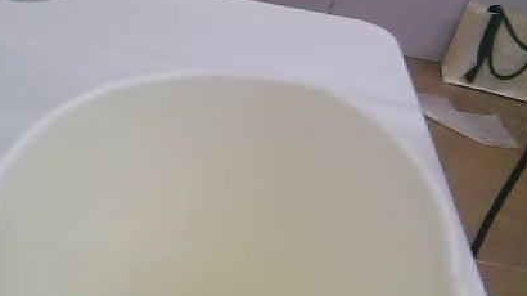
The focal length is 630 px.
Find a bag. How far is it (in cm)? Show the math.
Location: (509, 54)
Edge pixels: (498, 93), (517, 13)
Span in pixels = √((517 - 498)² + (93 - 13)²) = 82 px
Real span ≈ 25.4 cm
Distance = focal length · real span / span in pixels = 630 · 25.4 / 82 = 195.1 cm
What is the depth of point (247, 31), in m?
0.467
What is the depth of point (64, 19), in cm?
44.0
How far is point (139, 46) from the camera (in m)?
0.427
